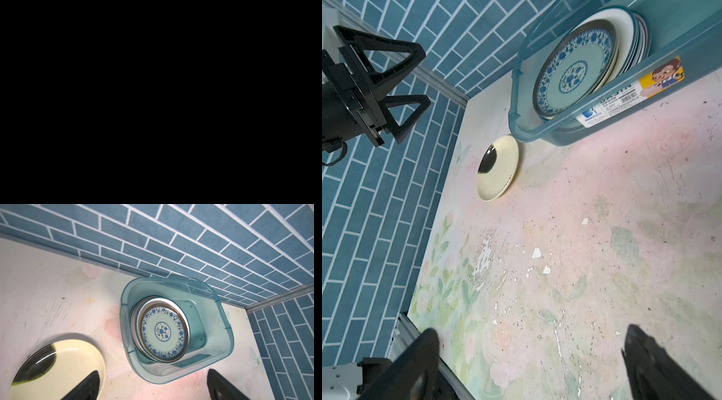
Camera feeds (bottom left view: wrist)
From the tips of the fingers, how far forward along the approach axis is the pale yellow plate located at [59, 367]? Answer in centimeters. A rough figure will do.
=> 10 cm
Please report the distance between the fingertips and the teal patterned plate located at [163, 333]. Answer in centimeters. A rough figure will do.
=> 23 cm
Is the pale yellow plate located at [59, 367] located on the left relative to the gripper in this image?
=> yes
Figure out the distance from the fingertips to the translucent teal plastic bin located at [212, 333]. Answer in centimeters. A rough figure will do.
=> 44 cm
